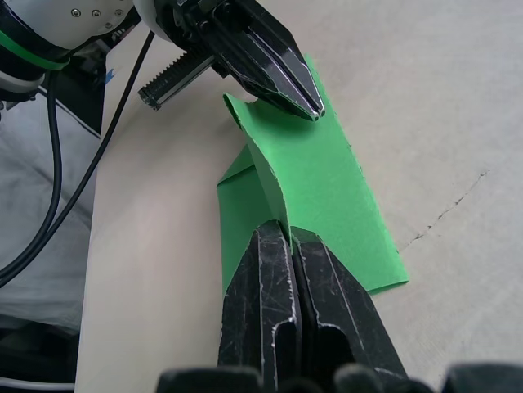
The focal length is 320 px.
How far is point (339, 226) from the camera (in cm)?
12.3
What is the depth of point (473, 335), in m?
0.091
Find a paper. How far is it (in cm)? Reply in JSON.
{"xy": [297, 175], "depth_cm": 14.0}
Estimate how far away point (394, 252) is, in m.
0.112
